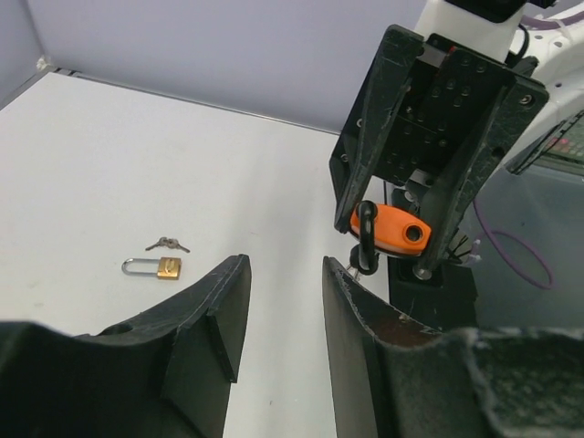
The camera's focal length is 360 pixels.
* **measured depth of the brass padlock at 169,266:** 47.2cm
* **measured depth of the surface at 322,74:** 71.6cm
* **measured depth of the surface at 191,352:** 7.3cm
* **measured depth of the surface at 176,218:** 53.7cm
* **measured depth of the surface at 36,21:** 71.0cm
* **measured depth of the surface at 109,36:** 71.5cm
